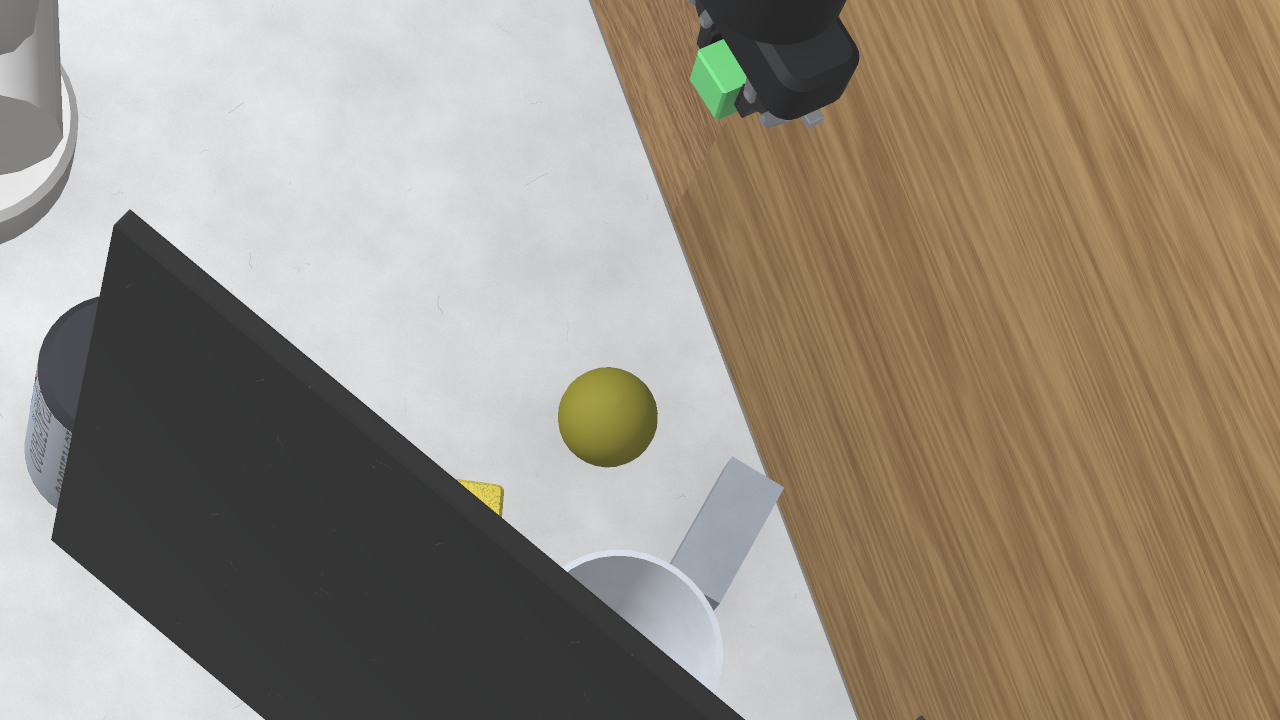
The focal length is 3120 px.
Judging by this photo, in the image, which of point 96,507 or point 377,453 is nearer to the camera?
point 377,453

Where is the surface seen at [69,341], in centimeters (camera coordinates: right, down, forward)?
(-25.3, -0.8, 138.3)

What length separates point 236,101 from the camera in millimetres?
1569

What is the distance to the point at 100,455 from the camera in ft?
3.898

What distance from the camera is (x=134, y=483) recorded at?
3.893 ft

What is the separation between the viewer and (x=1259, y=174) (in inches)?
68.17

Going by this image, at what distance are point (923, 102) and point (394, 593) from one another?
107.5cm

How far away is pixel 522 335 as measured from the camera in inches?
61.31

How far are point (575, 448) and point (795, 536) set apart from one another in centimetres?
100.6

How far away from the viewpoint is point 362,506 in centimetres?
105.7

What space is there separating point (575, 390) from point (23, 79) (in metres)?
0.307

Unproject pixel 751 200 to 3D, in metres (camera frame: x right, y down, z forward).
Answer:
(0.087, -0.124, 2.426)

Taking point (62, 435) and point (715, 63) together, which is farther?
point (715, 63)

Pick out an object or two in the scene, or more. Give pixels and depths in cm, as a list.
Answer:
- ball (607, 417): 150.0 cm

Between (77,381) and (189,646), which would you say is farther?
(77,381)

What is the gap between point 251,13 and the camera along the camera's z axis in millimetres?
1589

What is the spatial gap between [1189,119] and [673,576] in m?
0.534

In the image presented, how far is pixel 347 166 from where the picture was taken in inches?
61.80
